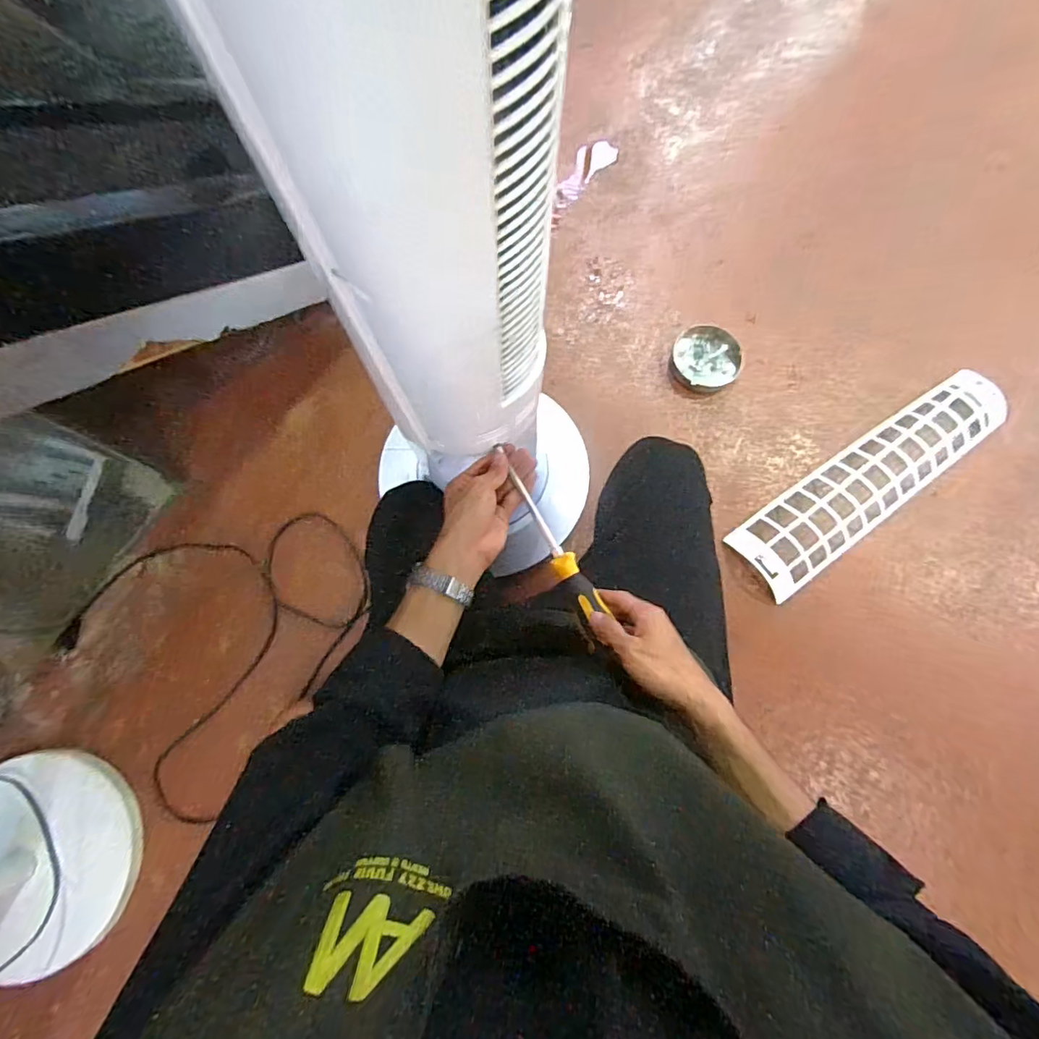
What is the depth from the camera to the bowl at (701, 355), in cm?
94.5
